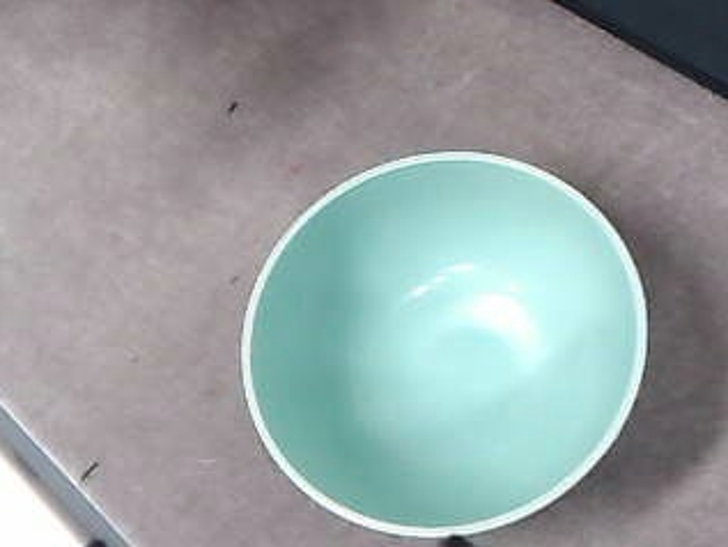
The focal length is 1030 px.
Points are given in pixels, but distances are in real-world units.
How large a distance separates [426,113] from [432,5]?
0.048 m

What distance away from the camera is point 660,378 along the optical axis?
13.52 inches

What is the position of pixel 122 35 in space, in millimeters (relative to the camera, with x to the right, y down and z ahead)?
(-107, -106, 458)

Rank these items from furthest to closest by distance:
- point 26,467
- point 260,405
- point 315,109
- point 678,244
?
point 315,109 > point 26,467 > point 678,244 > point 260,405

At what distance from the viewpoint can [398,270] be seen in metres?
0.365

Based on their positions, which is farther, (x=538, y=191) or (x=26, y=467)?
(x=26, y=467)

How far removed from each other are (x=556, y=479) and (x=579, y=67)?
0.165 m

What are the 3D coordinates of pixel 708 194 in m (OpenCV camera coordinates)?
(0.115, -0.026, 0.362)

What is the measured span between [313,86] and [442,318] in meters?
0.116

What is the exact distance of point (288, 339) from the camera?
0.346 meters

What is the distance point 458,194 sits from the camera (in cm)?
34.7

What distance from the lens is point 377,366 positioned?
364 millimetres

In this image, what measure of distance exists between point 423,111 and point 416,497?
0.507 ft

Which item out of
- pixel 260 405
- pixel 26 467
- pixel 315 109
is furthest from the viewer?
pixel 315 109

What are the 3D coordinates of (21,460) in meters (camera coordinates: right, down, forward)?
(-0.133, 0.073, 0.392)

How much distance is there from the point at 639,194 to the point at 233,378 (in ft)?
0.517

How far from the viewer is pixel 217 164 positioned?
1.375 feet

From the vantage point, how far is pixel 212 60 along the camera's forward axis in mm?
440

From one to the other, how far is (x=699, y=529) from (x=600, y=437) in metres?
0.052

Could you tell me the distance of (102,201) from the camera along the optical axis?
42.7cm

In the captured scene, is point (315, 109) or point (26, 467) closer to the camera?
point (26, 467)

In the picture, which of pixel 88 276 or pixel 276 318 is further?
pixel 88 276

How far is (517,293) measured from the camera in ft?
1.180
